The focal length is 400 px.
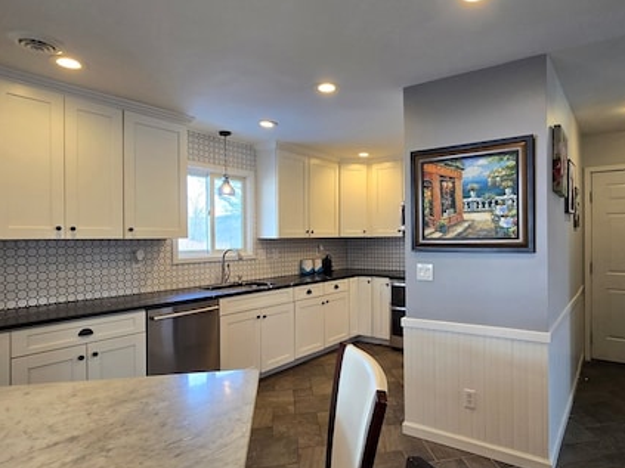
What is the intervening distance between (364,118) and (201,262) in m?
2.11

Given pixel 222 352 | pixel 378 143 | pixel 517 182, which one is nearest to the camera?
pixel 517 182

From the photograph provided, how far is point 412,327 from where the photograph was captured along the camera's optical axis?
2.67 meters

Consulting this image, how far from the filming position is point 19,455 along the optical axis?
1.05 m

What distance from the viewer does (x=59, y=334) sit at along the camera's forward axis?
2597 mm

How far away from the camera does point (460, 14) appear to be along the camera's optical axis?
1.78m

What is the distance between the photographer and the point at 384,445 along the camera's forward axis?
2.59 m

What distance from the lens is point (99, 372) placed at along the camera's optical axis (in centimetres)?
276

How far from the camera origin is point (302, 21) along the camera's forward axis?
191 centimetres

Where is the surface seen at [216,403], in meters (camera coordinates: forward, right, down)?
(1.29, -0.29, 0.53)

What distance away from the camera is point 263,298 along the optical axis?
12.7 feet

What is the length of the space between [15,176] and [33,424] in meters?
2.00

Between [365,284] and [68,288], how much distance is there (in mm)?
3031

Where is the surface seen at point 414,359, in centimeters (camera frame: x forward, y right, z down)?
(266, 70, 85)

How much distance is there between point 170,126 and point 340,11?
6.84 ft

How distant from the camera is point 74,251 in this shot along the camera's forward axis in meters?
3.23

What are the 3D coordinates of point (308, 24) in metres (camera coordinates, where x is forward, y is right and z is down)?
(1.93, -0.01, -1.00)

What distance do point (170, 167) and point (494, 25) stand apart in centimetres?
261

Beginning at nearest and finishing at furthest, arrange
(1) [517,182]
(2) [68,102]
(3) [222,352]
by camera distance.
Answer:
(1) [517,182], (2) [68,102], (3) [222,352]

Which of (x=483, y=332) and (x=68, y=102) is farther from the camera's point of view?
(x=68, y=102)

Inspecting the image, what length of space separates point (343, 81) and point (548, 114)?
4.18 feet

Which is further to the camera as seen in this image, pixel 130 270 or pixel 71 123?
pixel 130 270

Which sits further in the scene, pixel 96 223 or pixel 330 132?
pixel 330 132
